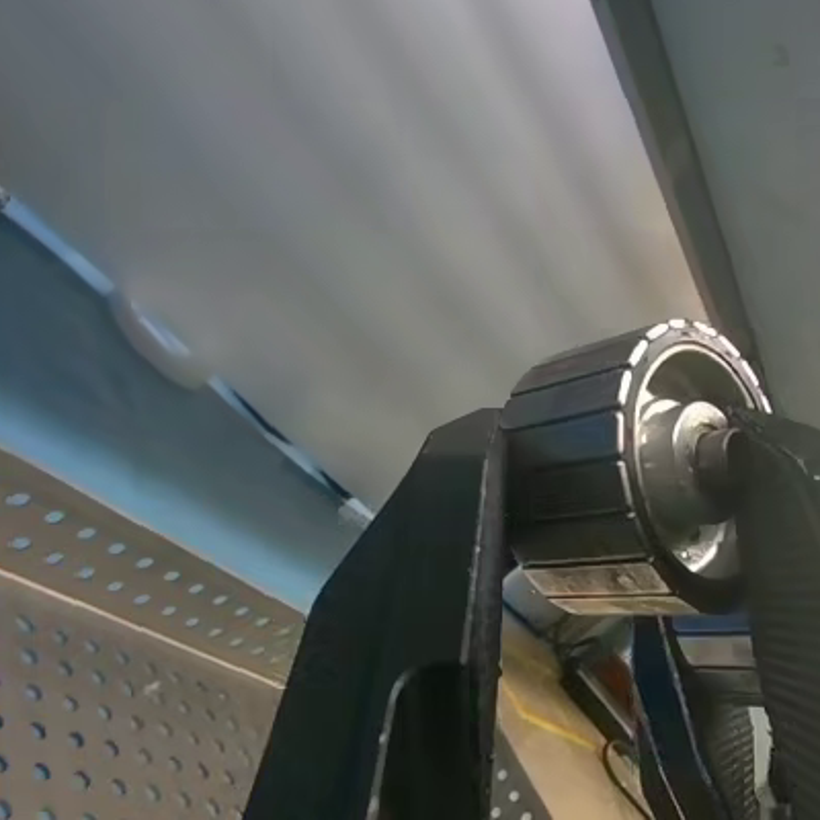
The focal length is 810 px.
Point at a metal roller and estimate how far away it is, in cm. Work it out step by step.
Pixel: (613, 425)
Edge pixels: (633, 332), (642, 612)
Apparent span = √((642 − 633)² + (612 − 332)²) = 280 px
Real span ≈ 3.3 cm
Distance from the camera = focal length × real span / apparent span = 810 × 3.3 / 280 = 9.5 cm
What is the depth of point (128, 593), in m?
0.31
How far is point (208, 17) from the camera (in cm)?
52.6
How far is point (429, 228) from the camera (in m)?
0.69
